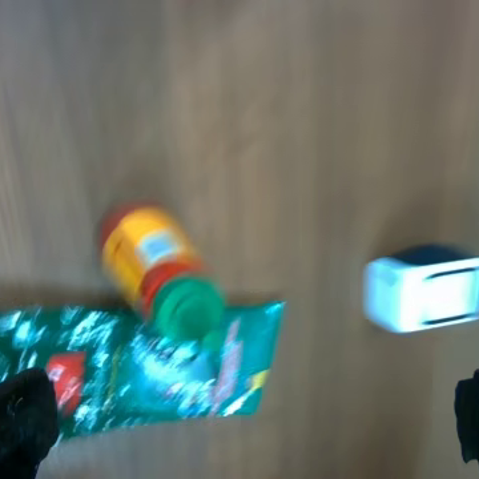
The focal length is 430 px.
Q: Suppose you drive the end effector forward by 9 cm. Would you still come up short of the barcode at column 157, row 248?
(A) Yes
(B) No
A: A
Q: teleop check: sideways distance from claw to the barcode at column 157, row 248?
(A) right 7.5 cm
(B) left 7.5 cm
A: B
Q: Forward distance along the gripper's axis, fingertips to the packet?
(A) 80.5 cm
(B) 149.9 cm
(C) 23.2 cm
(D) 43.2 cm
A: C
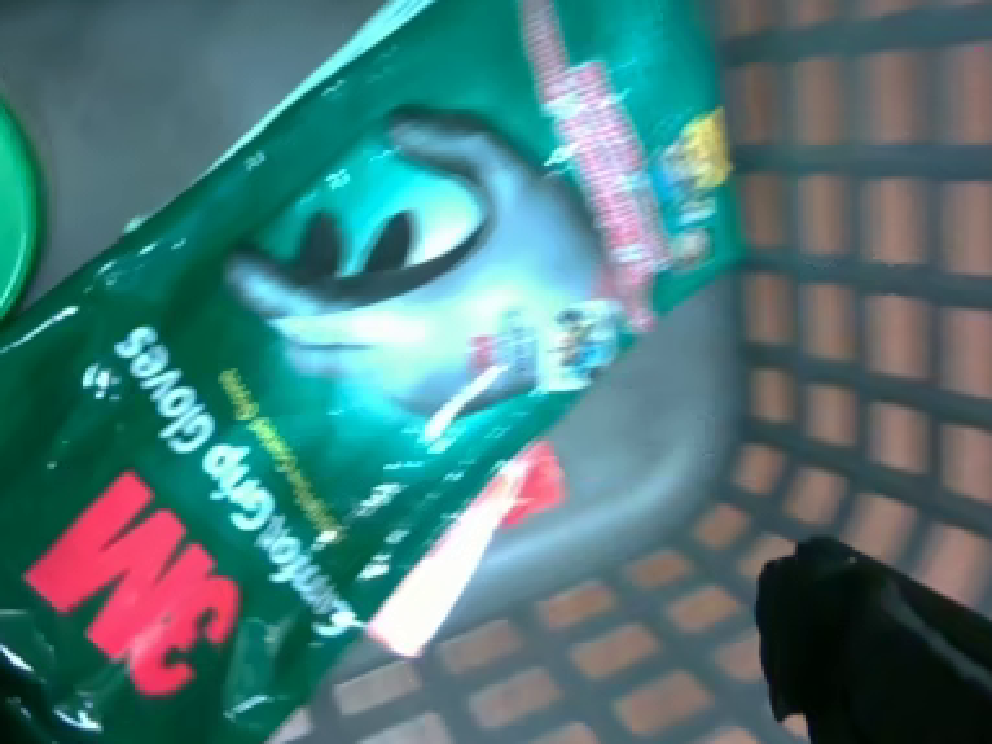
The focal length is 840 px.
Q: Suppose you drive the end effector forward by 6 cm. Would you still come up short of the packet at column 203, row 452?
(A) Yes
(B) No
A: A
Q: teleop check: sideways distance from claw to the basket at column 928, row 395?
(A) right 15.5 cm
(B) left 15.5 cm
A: A
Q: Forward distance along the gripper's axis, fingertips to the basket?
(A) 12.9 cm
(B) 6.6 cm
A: A
